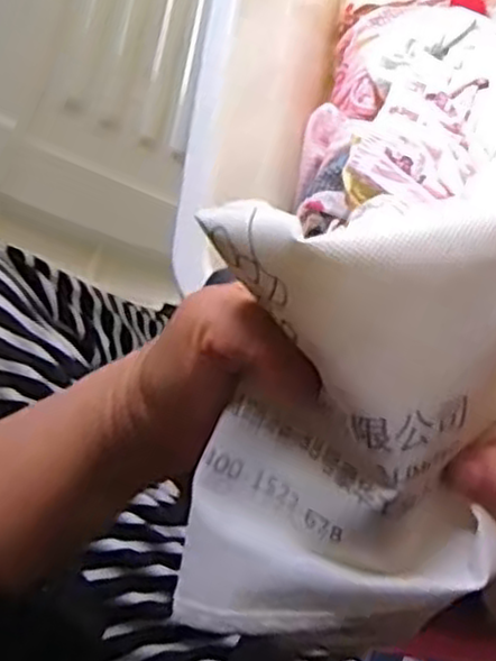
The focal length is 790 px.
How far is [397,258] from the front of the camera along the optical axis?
25.0 cm

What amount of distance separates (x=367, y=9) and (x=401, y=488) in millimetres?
661

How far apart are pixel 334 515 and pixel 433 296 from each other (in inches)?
3.84

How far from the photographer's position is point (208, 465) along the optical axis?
0.32 m

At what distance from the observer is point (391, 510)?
0.29 metres

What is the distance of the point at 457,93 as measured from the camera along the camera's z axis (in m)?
0.65

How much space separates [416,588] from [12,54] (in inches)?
21.37

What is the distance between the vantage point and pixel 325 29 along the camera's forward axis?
0.81 meters

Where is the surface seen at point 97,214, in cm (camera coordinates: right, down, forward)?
(-13.1, -10.7, 73.4)

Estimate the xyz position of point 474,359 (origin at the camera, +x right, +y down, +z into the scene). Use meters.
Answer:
(0.078, 0.010, 0.269)

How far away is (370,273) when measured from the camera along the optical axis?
25.0 centimetres

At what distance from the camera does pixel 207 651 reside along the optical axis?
0.46 metres

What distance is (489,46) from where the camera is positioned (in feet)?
2.35

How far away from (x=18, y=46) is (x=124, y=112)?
112 mm

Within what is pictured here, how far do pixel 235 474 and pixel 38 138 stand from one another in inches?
17.93

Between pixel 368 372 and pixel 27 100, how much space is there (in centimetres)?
50.9

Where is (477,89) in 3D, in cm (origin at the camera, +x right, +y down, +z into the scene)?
(20.1, -21.1, 65.3)

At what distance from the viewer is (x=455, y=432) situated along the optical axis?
0.28 meters
